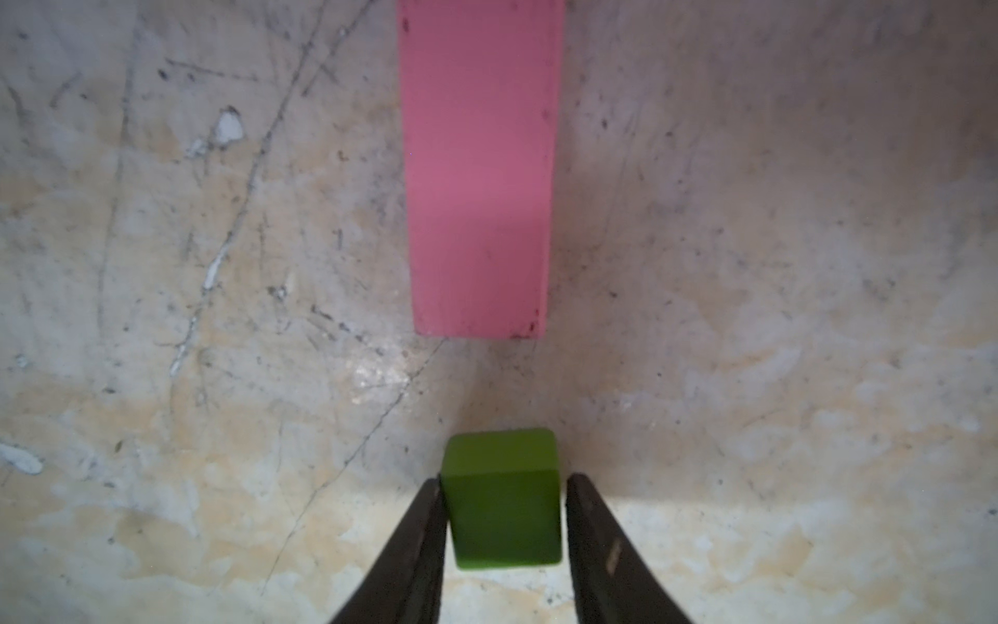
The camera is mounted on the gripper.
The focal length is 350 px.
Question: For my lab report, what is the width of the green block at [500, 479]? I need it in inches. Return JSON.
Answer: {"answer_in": 1.1}

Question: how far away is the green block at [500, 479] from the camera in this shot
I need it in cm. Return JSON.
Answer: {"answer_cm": 8.4}

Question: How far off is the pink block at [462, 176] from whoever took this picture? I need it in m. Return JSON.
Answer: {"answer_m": 0.067}

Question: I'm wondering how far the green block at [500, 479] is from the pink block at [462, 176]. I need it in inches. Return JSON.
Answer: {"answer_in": 2.5}

